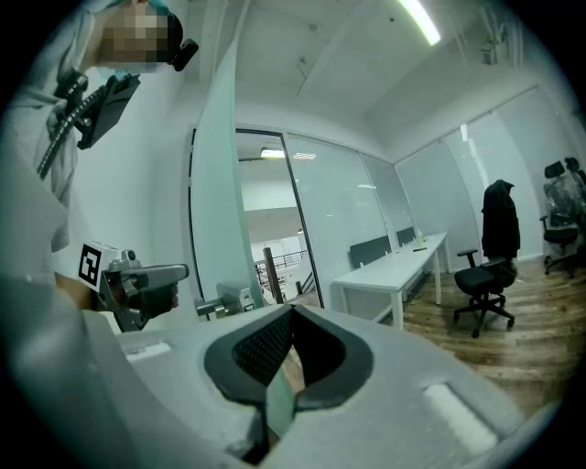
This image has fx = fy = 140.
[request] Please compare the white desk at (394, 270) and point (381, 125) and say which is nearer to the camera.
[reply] The white desk at (394, 270).
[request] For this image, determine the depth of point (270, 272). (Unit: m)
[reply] ~2.73 m.
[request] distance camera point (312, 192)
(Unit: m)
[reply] ~1.28 m.
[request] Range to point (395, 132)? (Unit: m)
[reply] ~2.06 m.
